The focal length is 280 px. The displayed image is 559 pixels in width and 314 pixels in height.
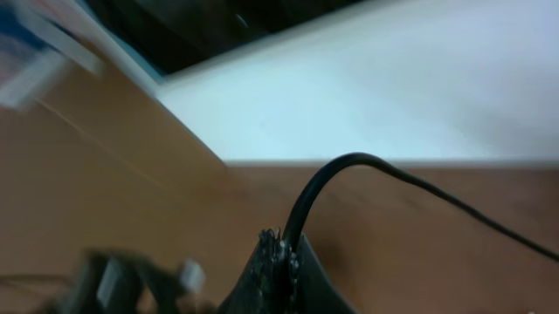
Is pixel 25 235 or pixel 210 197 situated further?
pixel 210 197

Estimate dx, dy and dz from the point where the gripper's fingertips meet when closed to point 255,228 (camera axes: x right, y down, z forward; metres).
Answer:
(-0.059, 0.168, 0.689)

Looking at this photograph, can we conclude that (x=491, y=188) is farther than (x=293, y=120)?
No

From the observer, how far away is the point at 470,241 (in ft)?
1.64

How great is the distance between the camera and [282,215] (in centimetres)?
76.3

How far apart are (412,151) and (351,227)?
0.23m

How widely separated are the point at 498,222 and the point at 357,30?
41.5cm

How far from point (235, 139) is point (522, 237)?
0.77 metres

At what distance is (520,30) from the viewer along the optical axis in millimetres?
386

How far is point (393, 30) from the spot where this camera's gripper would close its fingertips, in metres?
0.47

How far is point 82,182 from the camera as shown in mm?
793

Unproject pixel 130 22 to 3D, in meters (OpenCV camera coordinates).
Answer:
(-0.402, -0.367, 0.772)

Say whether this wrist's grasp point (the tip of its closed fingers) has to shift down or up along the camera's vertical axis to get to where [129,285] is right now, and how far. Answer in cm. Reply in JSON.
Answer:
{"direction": "down", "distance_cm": 10.1}

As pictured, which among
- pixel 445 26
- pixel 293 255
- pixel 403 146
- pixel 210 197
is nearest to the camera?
pixel 293 255

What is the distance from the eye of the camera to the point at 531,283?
0.42 m

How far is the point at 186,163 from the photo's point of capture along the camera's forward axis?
1.04 m

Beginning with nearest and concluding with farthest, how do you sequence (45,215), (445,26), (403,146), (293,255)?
(293,255), (445,26), (403,146), (45,215)

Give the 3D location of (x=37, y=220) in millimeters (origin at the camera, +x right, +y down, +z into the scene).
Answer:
(-614, 166, 719)

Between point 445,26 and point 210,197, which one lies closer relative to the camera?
point 445,26

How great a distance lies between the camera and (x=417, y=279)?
0.51 metres

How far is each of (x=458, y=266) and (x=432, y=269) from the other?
0.04m

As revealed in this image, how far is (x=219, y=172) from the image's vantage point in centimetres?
105.0

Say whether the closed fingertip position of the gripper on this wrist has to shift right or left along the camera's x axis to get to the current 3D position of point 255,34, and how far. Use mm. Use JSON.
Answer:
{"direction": "left", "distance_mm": 47}

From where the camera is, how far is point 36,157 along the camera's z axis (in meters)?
0.71

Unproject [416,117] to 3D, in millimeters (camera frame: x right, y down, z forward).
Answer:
(286, -79, 580)

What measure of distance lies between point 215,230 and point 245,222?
0.12 m

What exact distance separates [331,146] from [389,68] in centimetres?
30.3
